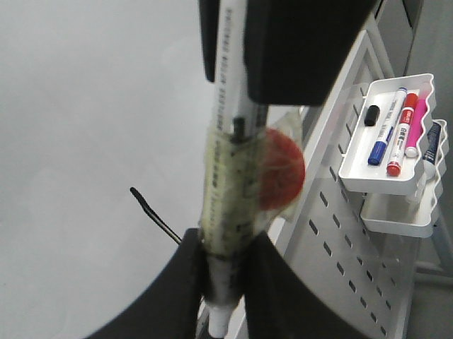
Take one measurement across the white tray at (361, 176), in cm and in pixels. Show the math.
Actual span ≈ 9.3 cm
Edge pixels: (356, 126), (427, 139)
Span in pixels = √((427 - 356)² + (139 - 126)²) = 72 px
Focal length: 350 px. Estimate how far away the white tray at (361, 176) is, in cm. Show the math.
Depth = focal length · actual span / span in pixels = 350 · 9.3 / 72 = 45.2 cm
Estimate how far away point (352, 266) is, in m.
0.457
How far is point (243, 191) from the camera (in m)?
0.094
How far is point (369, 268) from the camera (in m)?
0.499
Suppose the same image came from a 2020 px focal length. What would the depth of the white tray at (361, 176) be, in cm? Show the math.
Depth = focal length · actual span / span in pixels = 2020 · 9.3 / 72 = 260.9 cm
